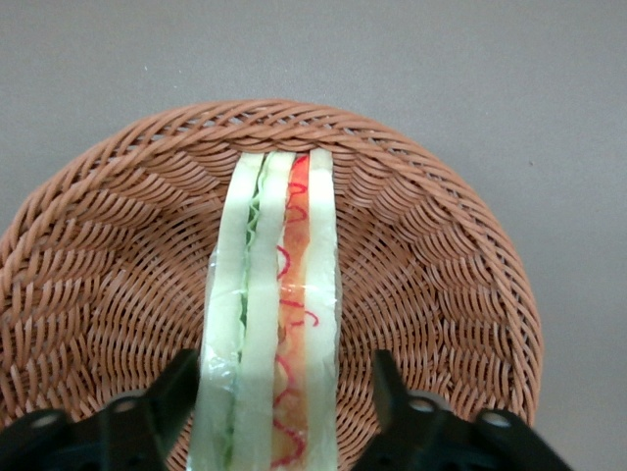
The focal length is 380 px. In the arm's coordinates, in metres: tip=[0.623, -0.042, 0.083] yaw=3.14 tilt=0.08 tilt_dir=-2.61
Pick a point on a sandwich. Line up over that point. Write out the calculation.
Sandwich: pixel (275, 314)
Spot straight below the gripper: (287, 362)
Offset right in the image ~ -0.004 m
Offset up in the image ~ 0.027 m
Image right, in the arm's axes = (cos(yaw), sin(yaw)) = (cos(3.14), sin(3.14)) = (-1.000, 0.002)
Image up, in the arm's axes = (-sin(yaw), cos(yaw)) = (-0.002, -1.000)
Move = offset right * image right + offset up * image up = -0.004 * (-1.000, 0.002) + 0.027 * (-0.002, -1.000) = (0.004, -0.027) m
Target = tip + move = (0.623, -0.042) + (0.004, -0.027) = (0.627, -0.069) m
Length of the move = sqrt(0.004**2 + (-0.027)**2) = 0.027 m
Lined up before moving (within 0.02 m)? 0.027 >= 0.02, so no
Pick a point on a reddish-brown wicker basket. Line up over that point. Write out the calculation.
Reddish-brown wicker basket: pixel (99, 276)
Spot straight below the gripper: (287, 362)
Offset right in the image ~ -0.108 m
Offset up in the image ~ 0.026 m
Image right, in the arm's axes = (cos(yaw), sin(yaw)) = (cos(3.14), sin(3.14)) = (-1.000, 0.002)
Image up, in the arm's axes = (-sin(yaw), cos(yaw)) = (-0.002, -1.000)
Move = offset right * image right + offset up * image up = -0.108 * (-1.000, 0.002) + 0.026 * (-0.002, -1.000) = (0.108, -0.026) m
Target = tip + move = (0.623, -0.042) + (0.108, -0.026) = (0.731, -0.068) m
Length of the move = sqrt(0.108**2 + (-0.026)**2) = 0.111 m
Lined up before moving (within 0.02 m)? 0.111 >= 0.02, so no
